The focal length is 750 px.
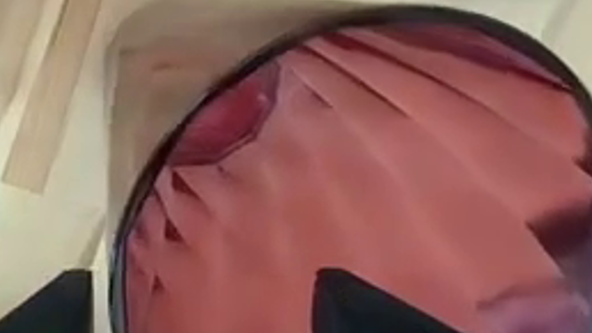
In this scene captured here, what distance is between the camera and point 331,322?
9.9 centimetres

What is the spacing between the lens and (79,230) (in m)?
0.276

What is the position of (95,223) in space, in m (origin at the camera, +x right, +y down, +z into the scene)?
(-0.077, 0.022, 0.277)

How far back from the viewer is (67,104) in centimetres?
26.0

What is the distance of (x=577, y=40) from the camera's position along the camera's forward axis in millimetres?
322

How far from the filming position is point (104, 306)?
0.943ft

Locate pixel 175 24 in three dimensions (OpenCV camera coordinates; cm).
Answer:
(-4.3, -5.1, 26.2)

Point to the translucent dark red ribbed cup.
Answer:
(370, 253)

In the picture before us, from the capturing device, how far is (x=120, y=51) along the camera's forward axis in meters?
0.258

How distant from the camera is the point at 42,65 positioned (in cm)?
25.2

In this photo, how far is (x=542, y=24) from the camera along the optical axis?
1.034 feet
